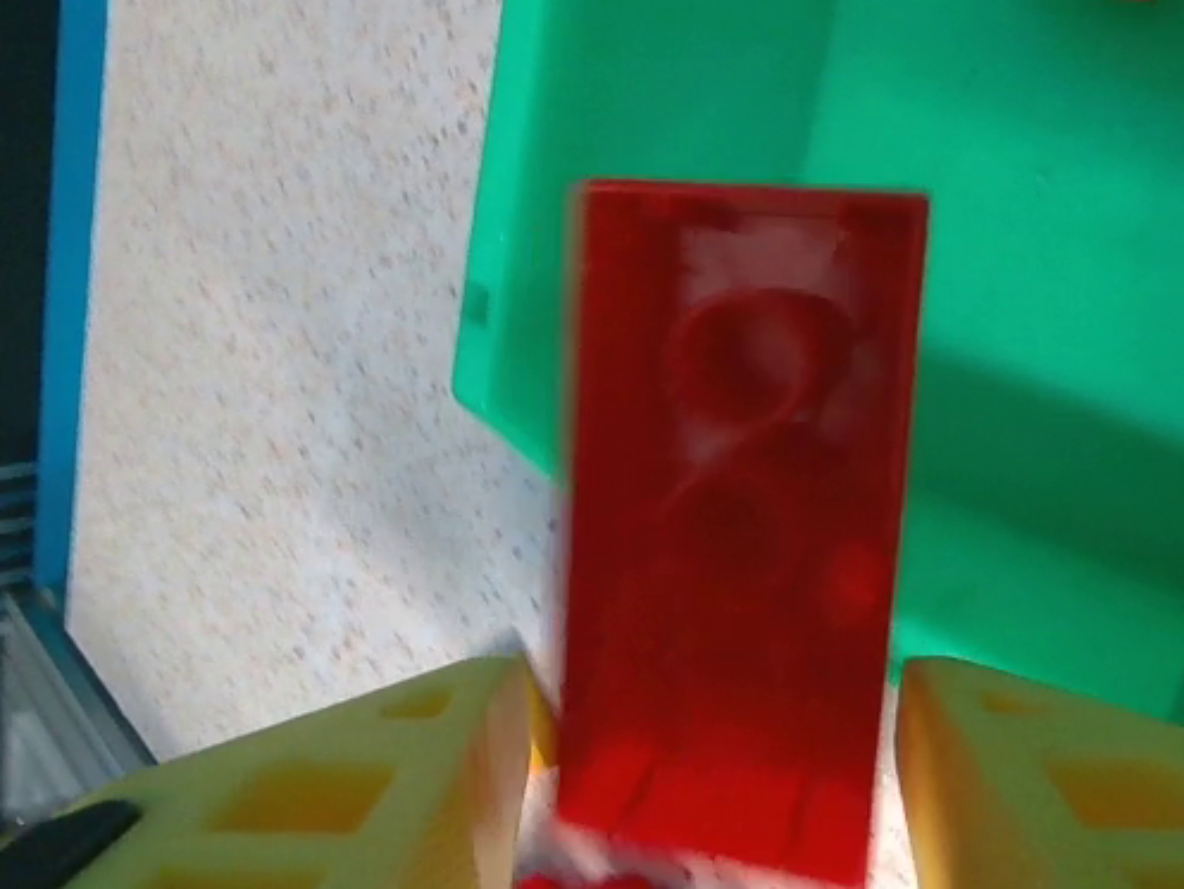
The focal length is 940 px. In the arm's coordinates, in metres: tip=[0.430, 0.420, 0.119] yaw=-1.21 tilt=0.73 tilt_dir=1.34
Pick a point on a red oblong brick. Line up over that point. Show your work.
Red oblong brick: at (742, 513)
Spot straight below the gripper: (710, 701)
Offset right in the image ≈ 0.003 m
Offset up in the image ≈ 0.020 m
Image right, in the arm's axes = (cos(yaw), sin(yaw)) = (cos(-1.21), sin(-1.21)) = (0.353, -0.936)
Image up, in the arm's axes = (-sin(yaw), cos(yaw)) = (0.936, 0.353)
Move = offset right * image right + offset up * image up = 0.003 * (0.353, -0.936) + 0.020 * (0.936, 0.353) = (0.020, 0.004) m
Target = tip + move = (0.430, 0.420) + (0.020, 0.004) = (0.450, 0.424) m
Length of the move = sqrt(0.020^2 + 0.004^2) = 0.02040 m
Lined up already (within 0.02 m)? 0.02040 >= 0.02, so no
